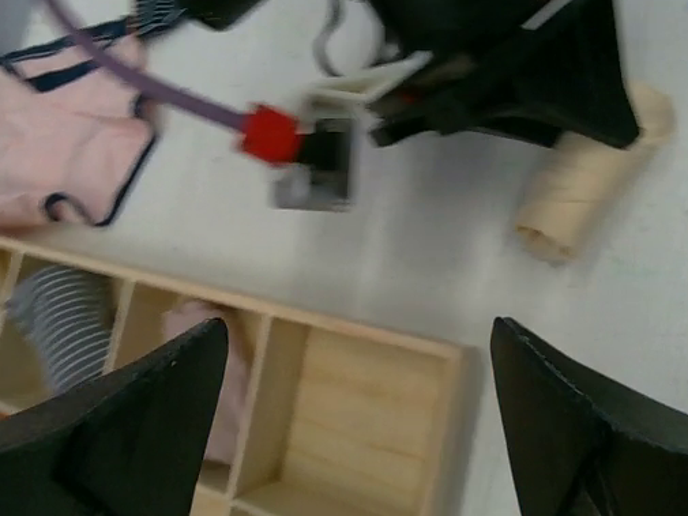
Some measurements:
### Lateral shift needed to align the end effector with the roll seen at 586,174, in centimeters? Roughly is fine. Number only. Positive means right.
11

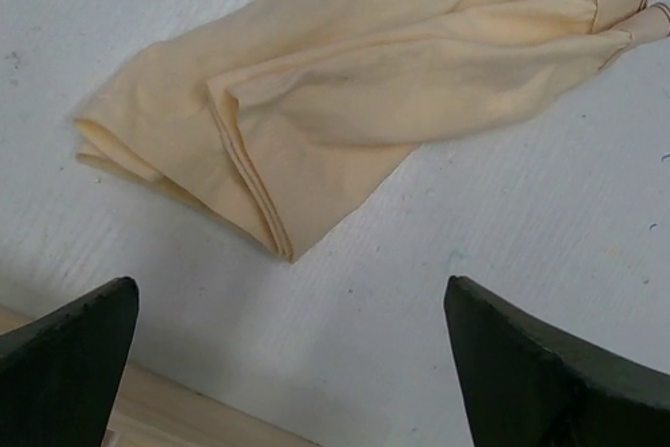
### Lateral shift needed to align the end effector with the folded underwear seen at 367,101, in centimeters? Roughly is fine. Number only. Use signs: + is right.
3

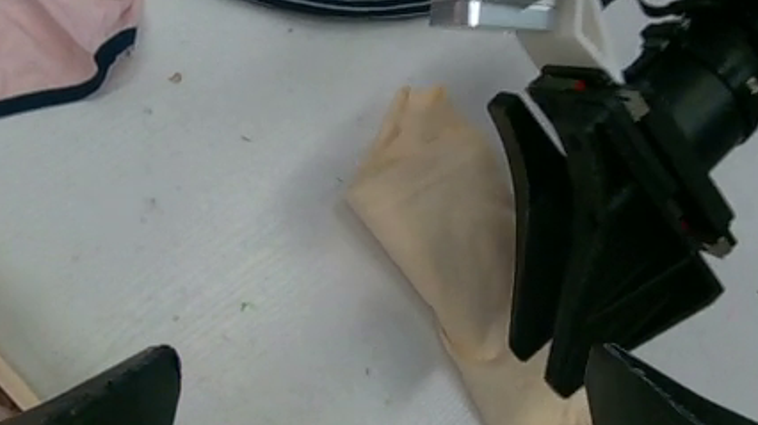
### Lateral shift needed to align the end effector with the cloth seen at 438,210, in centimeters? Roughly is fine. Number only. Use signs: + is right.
2

